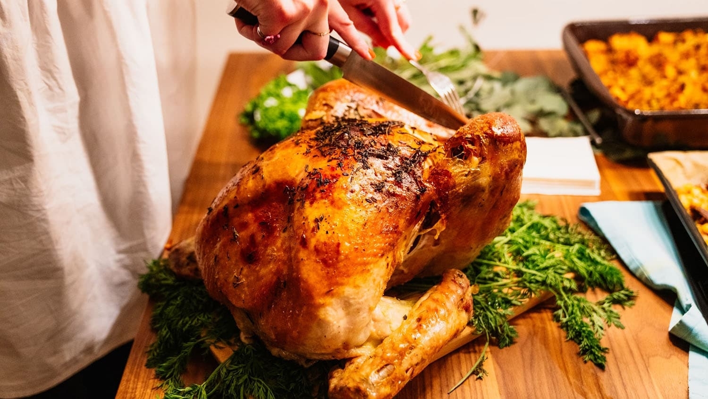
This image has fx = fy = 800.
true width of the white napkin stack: 10.5 cm
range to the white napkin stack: 115.3 cm
